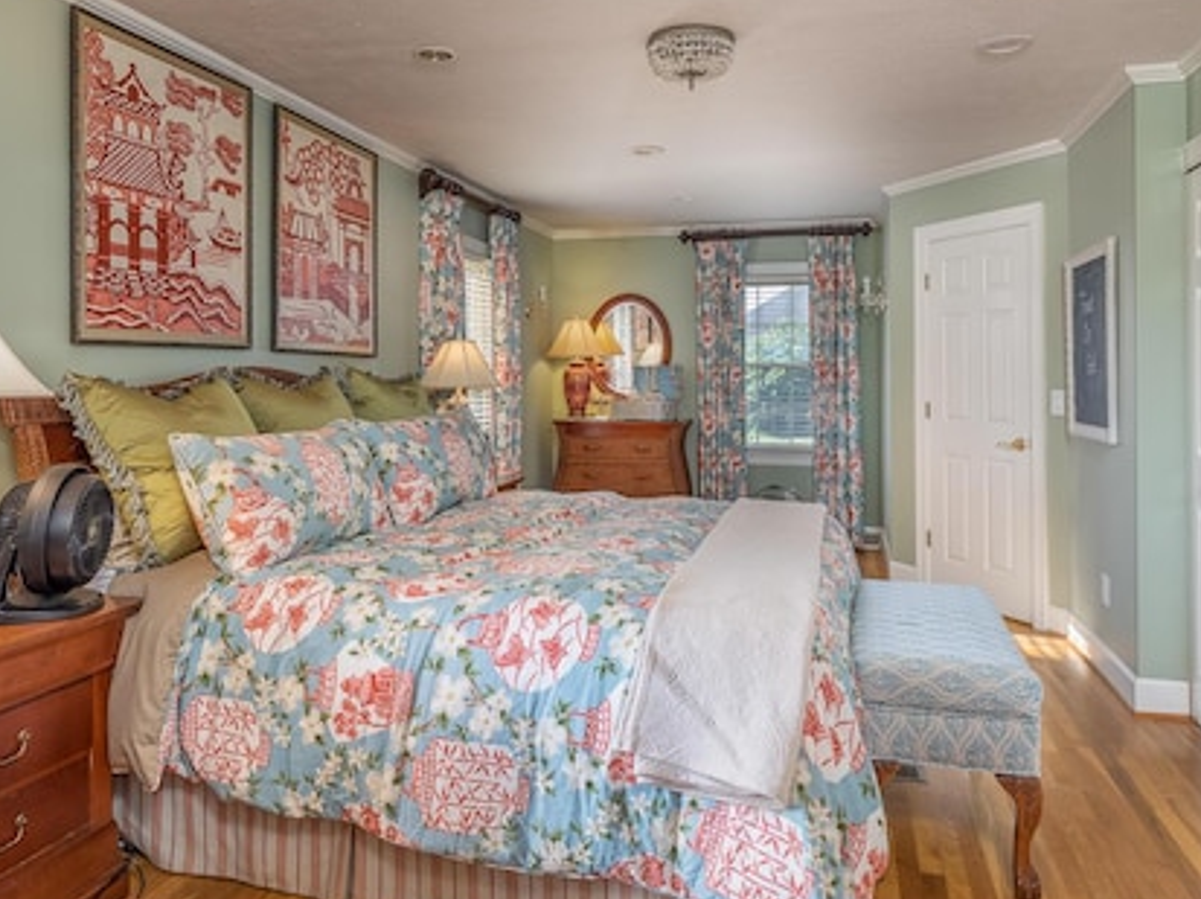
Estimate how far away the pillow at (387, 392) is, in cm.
394.9
